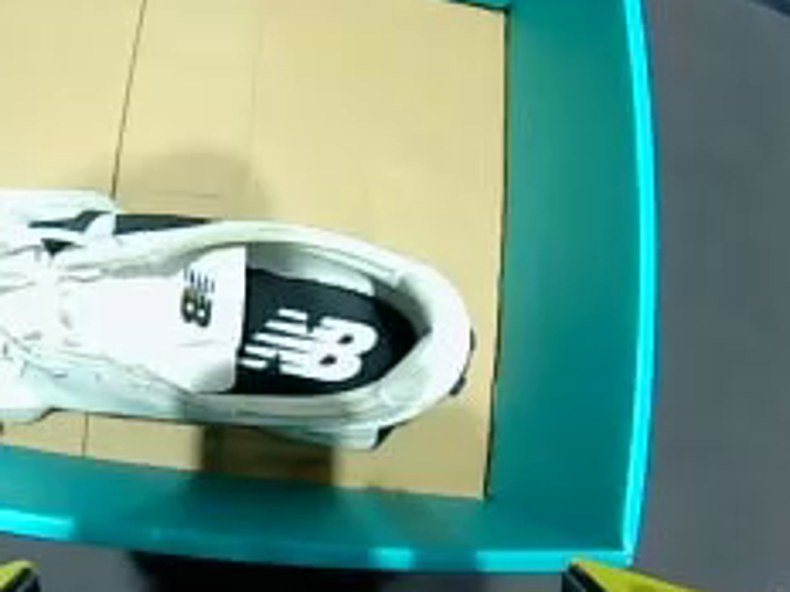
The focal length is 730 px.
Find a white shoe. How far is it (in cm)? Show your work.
Pixel: (165, 318)
Edges: (138, 417), (158, 224)
Apparent size = sqrt((158 - 138)^2 + (417 - 224)^2) = 194 px
True size: about 7.3 cm
Distance = focal length * true size / apparent size = 730 * 7.3 / 194 = 27.5 cm
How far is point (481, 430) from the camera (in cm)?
37.5
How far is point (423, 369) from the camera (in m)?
0.251
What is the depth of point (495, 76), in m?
0.396
